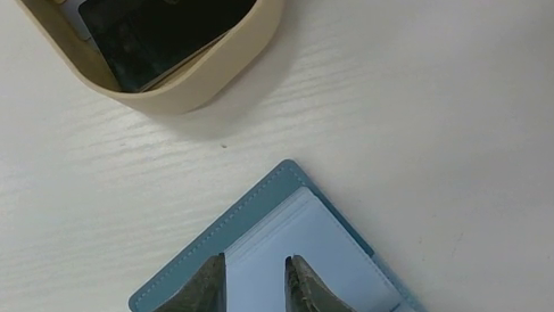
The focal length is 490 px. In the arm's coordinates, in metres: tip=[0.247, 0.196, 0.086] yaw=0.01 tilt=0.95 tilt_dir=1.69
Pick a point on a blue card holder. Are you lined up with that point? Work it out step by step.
Blue card holder: pixel (283, 223)
Spot straight below the gripper: (282, 255)
Gap right in the image ≈ 0.001 m
Gap up in the image ≈ 0.015 m
Image right, in the arm's axes = (cos(yaw), sin(yaw)) = (cos(0.01), sin(0.01)) = (1.000, 0.010)
Image up, in the arm's axes = (-sin(yaw), cos(yaw)) = (-0.010, 1.000)
Move = gap right · image right + gap up · image up = 0.001 · (1.000, 0.010) + 0.015 · (-0.010, 1.000) = (0.001, 0.015) m
New position = tip + move = (0.247, 0.196) + (0.001, 0.015) = (0.248, 0.211) m
Length of the move = √(0.001² + 0.015²) = 0.015 m
Lined up (within 0.02 m)? 0.015 < 0.02, so yes
